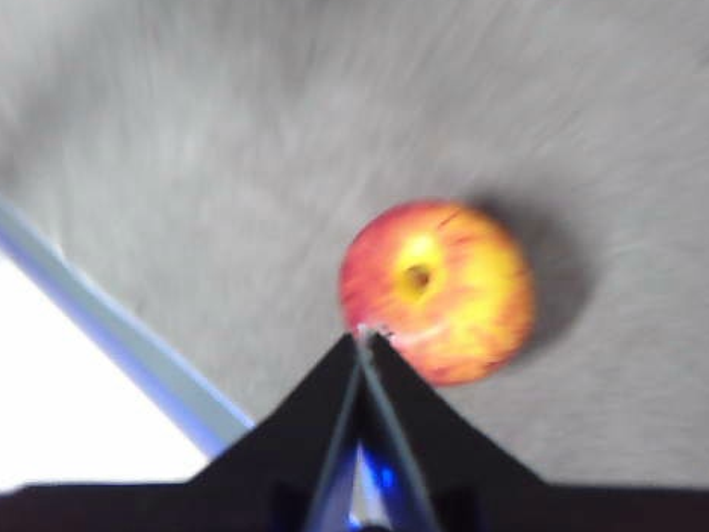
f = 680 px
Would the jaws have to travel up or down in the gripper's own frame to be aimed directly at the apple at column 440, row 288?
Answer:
Down.
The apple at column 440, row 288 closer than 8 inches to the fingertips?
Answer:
Yep.
